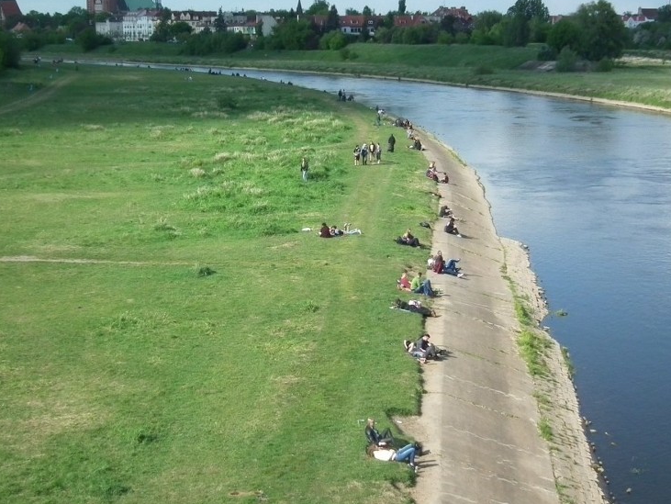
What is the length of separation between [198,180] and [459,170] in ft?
61.8

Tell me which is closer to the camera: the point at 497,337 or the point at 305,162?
the point at 497,337

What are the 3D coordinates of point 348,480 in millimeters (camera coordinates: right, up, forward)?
(245, -4384, 18069)

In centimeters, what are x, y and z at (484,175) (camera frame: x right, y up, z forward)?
(973, 499, 6162)

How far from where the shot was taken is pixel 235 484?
57.7 feet

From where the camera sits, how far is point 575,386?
26.5 m

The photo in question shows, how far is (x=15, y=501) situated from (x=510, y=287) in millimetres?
22108

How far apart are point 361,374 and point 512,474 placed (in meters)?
4.83

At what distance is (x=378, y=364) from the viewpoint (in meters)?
24.2

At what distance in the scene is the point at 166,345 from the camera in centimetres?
2467

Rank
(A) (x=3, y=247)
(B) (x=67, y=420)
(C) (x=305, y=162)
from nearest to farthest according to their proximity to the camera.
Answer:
(B) (x=67, y=420), (A) (x=3, y=247), (C) (x=305, y=162)

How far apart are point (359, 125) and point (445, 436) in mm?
60266

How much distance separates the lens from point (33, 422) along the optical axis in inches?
783

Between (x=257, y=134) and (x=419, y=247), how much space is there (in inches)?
1424

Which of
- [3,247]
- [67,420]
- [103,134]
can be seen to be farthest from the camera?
[103,134]

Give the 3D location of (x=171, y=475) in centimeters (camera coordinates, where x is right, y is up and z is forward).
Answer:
(-312, -424, 1782)

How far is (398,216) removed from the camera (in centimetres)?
4240

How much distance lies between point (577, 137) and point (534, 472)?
2494 inches

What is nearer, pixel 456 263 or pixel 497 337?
pixel 497 337

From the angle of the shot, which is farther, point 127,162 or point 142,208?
point 127,162

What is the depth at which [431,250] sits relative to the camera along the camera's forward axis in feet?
123

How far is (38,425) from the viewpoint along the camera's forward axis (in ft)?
64.8

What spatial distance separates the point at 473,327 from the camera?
29.1 meters
